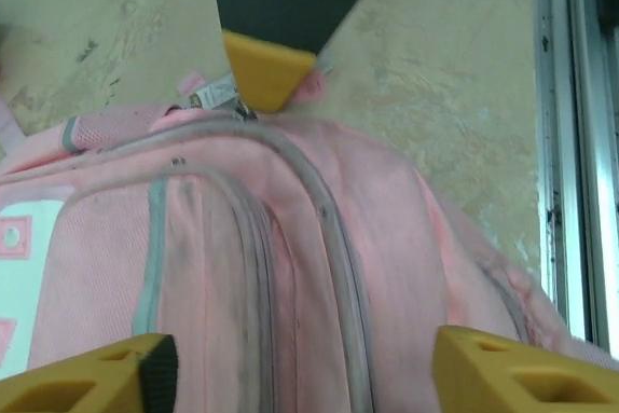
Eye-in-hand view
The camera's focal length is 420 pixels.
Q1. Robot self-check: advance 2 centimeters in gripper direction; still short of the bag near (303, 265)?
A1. Yes.

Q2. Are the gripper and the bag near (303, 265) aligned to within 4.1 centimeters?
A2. Yes.

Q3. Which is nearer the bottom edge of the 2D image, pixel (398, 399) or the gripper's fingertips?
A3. Pixel (398, 399).

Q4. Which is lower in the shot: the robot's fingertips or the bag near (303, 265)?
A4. The robot's fingertips.

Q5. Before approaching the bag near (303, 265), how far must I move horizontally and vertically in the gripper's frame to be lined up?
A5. Right by 0.2 centimeters and down by 2.1 centimeters.

